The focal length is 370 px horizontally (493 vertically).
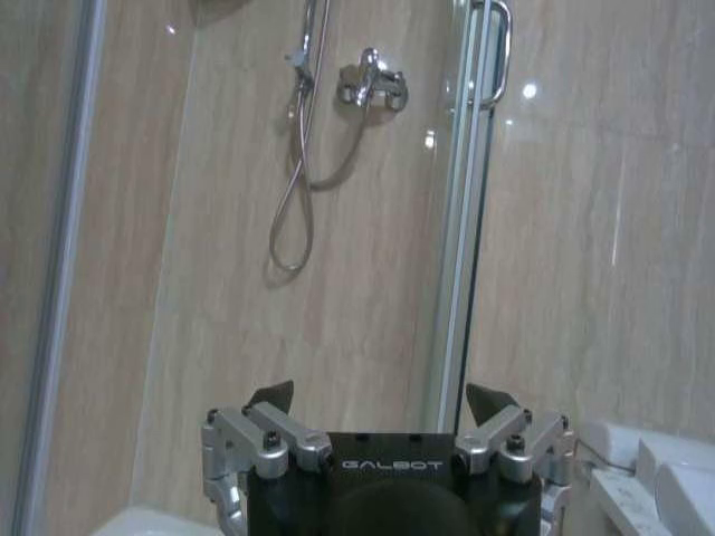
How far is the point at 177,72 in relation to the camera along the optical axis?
1.03 meters

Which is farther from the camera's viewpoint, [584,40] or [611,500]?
[584,40]

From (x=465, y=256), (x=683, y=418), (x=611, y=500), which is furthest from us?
(x=683, y=418)

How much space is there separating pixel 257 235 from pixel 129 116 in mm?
371

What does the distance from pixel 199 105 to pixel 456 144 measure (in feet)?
2.64

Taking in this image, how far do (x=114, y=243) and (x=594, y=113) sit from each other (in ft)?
4.24

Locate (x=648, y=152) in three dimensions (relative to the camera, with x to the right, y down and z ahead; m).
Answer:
(0.795, -0.247, 0.996)

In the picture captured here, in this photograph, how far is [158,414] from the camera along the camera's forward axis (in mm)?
1017

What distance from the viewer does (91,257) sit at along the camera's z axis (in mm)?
820

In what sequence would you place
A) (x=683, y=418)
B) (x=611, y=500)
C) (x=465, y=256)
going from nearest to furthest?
1. (x=465, y=256)
2. (x=611, y=500)
3. (x=683, y=418)

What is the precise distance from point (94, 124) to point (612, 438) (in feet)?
4.12

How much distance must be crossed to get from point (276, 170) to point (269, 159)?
32mm

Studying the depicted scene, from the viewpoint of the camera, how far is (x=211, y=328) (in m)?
1.02

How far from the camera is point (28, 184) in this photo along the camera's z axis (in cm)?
67.1

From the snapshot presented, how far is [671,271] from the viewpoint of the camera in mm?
970

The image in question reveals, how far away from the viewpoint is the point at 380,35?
1.05 metres

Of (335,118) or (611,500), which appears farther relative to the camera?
(335,118)

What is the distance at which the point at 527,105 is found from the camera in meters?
1.03

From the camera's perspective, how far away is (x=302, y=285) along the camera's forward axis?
1.01m

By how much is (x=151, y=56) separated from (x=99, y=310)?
0.50 metres

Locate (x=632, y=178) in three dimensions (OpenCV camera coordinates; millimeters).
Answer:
(751, -193, 994)

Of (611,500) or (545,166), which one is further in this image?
(545,166)

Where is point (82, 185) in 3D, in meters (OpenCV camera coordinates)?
(-0.584, -0.135, 0.762)
